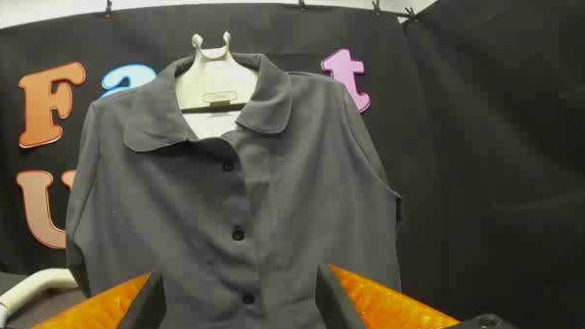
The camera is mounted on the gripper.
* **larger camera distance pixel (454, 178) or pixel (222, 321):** Pixel (454, 178).
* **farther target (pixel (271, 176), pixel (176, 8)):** Pixel (176, 8).
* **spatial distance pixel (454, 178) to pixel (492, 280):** 0.496 m.
